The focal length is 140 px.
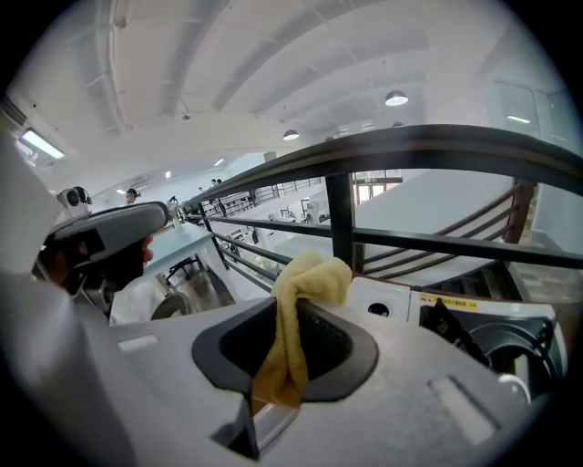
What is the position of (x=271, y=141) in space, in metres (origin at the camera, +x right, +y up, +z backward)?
(-0.715, 3.562, -4.997)

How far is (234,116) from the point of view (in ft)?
12.391

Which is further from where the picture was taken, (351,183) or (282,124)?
(282,124)

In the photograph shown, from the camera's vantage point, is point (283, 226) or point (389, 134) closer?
point (389, 134)

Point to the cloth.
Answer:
(292, 320)

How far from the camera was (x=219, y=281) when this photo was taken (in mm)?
1548

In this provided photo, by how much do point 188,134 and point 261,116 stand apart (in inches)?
104.80

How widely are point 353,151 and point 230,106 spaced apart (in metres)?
5.090

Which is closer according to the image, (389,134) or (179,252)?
(389,134)

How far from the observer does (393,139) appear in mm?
186

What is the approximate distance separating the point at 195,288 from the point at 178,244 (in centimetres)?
105.6

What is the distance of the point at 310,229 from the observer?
0.449 meters

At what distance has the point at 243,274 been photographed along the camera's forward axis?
1201 mm

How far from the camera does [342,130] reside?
490.2cm

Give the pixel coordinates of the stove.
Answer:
[401,306]

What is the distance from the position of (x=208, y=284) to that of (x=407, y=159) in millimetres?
2001

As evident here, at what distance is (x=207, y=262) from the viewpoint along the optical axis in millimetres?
1831

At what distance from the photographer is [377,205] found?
5.150 ft

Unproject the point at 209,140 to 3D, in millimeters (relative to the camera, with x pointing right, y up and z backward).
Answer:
(-2633, 2957, -3737)
